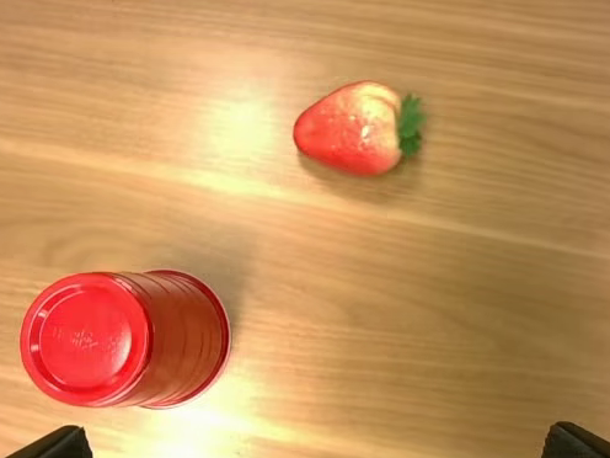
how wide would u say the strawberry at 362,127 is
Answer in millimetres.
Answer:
57 millimetres
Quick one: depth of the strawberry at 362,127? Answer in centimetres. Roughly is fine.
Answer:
30 centimetres
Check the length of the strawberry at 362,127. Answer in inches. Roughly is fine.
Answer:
3 inches
